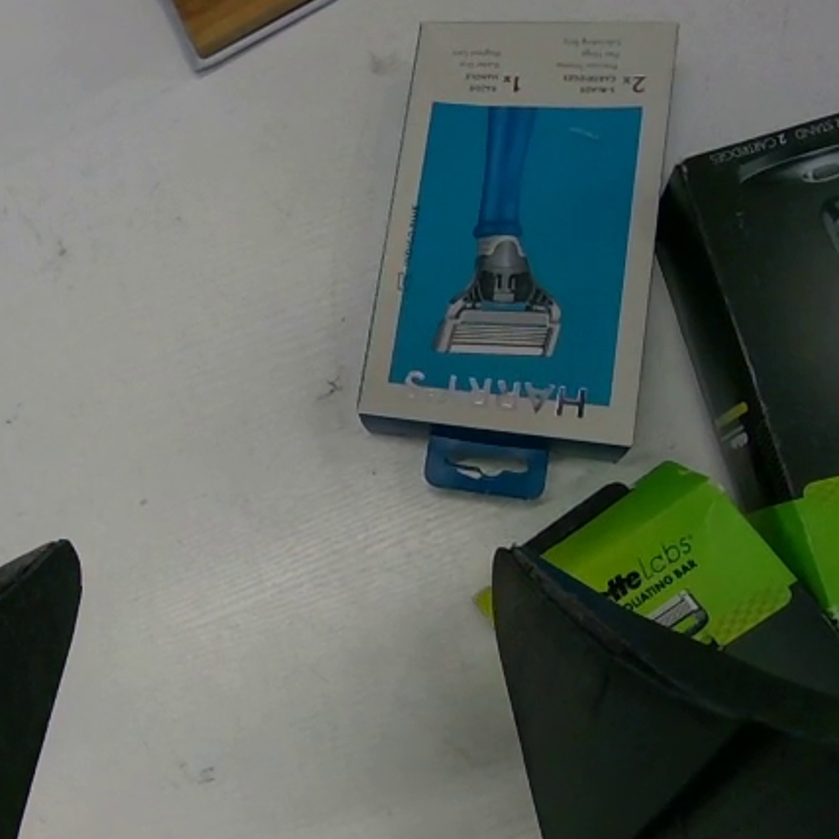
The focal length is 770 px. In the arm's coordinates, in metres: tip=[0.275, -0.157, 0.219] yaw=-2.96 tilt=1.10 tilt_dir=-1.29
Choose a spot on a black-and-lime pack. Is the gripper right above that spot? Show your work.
Black-and-lime pack: at (802, 234)
Going straight down, the gripper lands at: (394, 599)
Error right in the image ≈ 0.159 m
Error up in the image ≈ 0.130 m
Image right, in the arm's axes = (cos(yaw), sin(yaw)) = (cos(-2.96), sin(-2.96)) = (-0.984, -0.181)
Image up, in the arm's axes = (-sin(yaw), cos(yaw)) = (0.181, -0.984)
Move = error right * image right + error up * image up = 0.159 * (-0.984, -0.181) + 0.130 * (0.181, -0.984) = (-0.133, -0.157) m
New position = tip + move = (0.275, -0.157) + (-0.133, -0.157) = (0.142, -0.314) m
Length of the move = sqrt((-0.133)^2 + (-0.157)^2) = 0.206 m
Lined up (within 0.02 m)? 0.206 >= 0.02, so no
